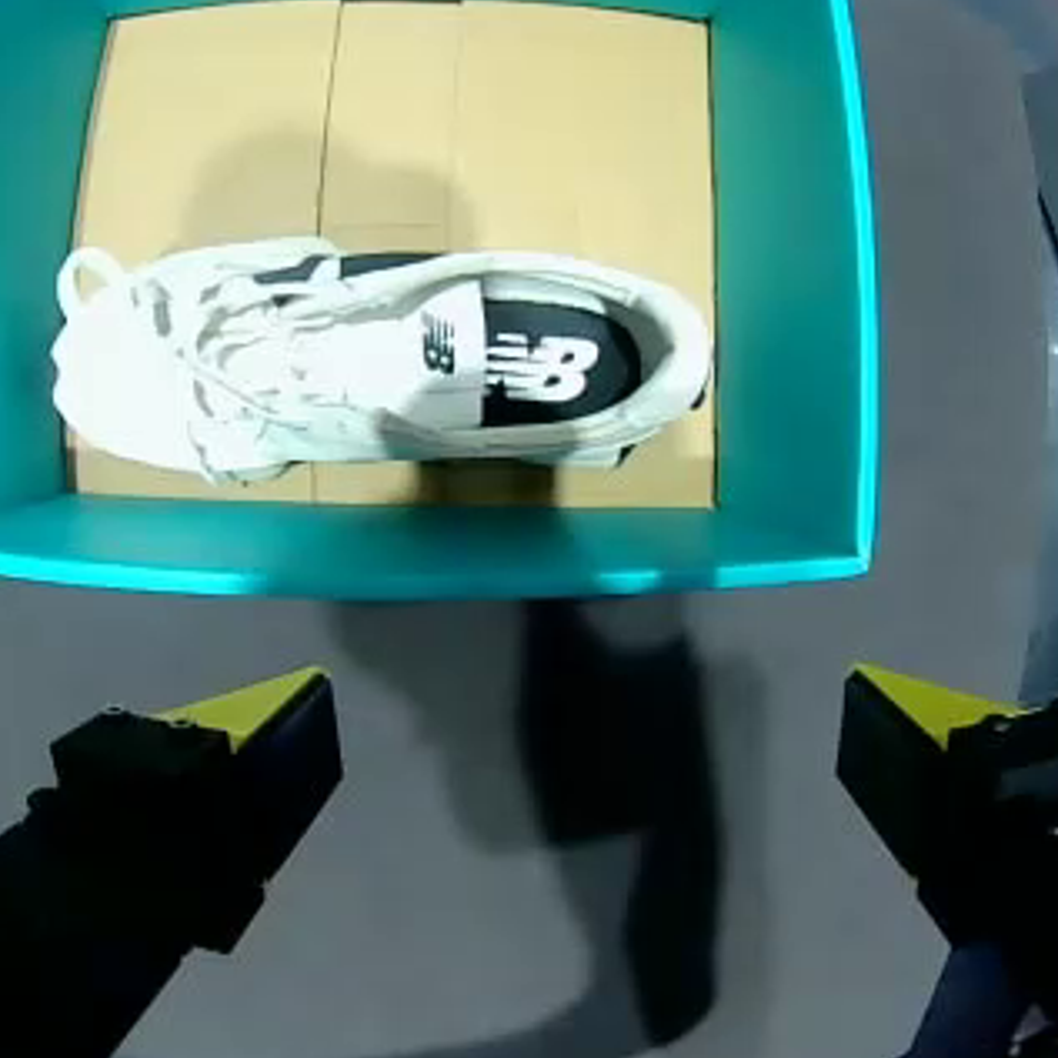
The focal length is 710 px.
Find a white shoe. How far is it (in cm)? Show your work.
Location: (382, 355)
Edges: (378, 264), (387, 460)
Size in the image = √((387 − 378)² + (460 − 264)²) = 196 px
Real size ≈ 7.1 cm
Depth = focal length × real size ÷ size in the image = 710 × 7.1 ÷ 196 = 25.7 cm
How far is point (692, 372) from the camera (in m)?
0.239
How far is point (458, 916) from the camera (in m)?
0.360
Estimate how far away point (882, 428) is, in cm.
40.6
